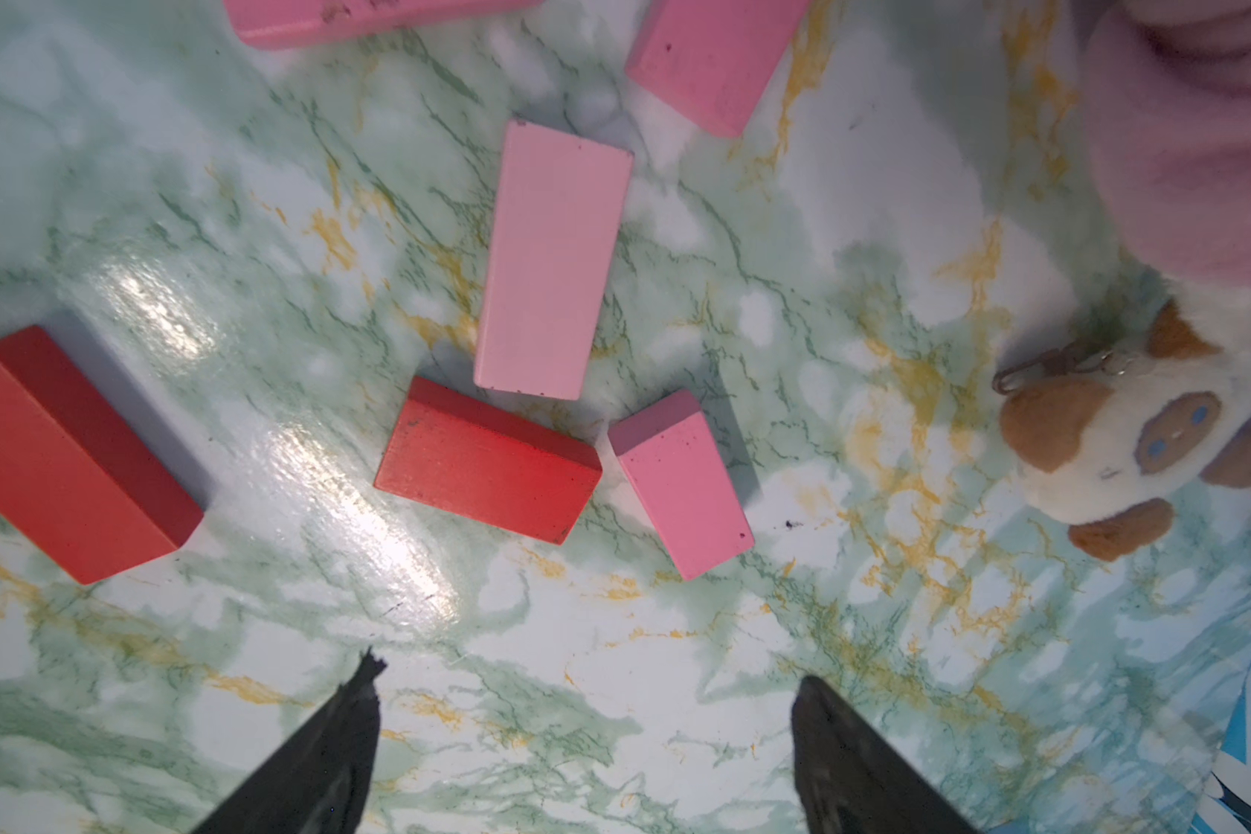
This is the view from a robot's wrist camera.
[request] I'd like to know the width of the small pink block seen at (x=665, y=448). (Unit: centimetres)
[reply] approx. 3 cm
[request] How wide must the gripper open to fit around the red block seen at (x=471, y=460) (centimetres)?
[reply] approx. 3 cm
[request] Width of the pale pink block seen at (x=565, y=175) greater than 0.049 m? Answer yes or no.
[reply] no
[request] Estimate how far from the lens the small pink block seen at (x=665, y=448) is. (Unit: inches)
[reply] approx. 6 in
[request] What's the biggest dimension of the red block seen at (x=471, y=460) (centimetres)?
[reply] approx. 6 cm
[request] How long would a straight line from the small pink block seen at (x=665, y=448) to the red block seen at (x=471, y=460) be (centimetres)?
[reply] approx. 6 cm
